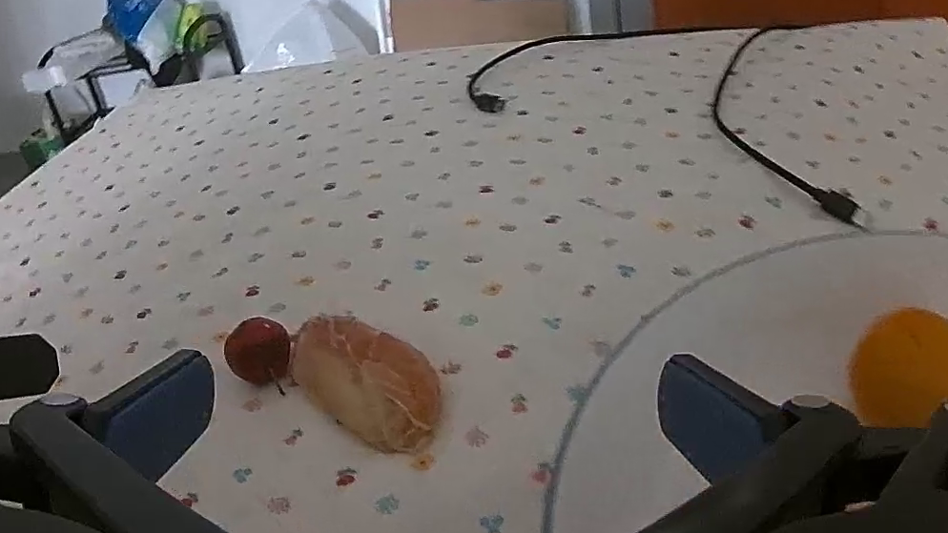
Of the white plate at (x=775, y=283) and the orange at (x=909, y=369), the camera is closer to the orange.
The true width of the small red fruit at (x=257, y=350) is 2.7 cm.
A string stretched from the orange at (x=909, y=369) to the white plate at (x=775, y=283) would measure 5.6 cm.
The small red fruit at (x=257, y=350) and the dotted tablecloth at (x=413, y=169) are 16.6 cm apart.
